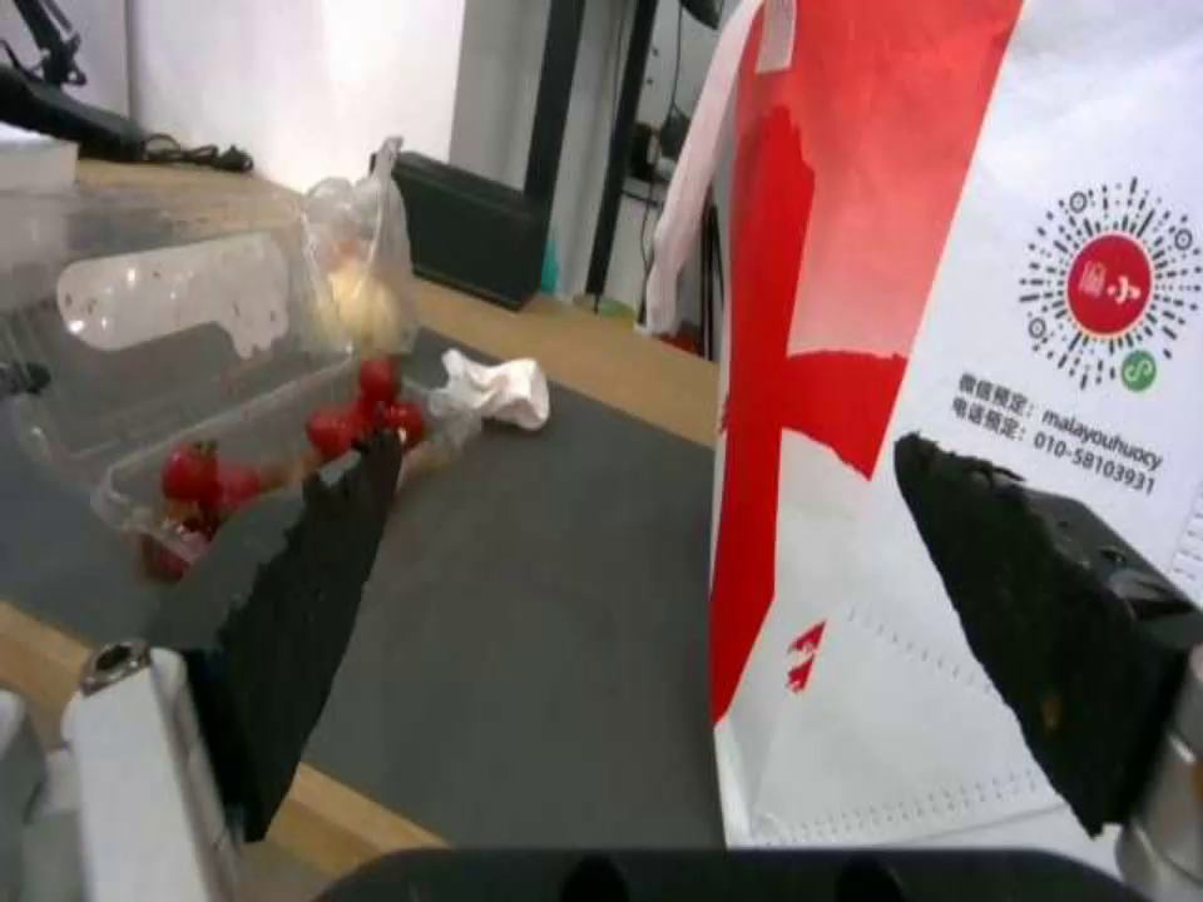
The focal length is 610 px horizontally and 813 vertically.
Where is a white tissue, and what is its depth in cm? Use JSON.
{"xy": [508, 392], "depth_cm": 48.2}
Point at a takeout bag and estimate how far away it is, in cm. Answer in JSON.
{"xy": [959, 186], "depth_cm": 18.5}
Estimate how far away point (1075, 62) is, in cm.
17.2
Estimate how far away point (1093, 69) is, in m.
0.172
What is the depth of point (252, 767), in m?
0.073
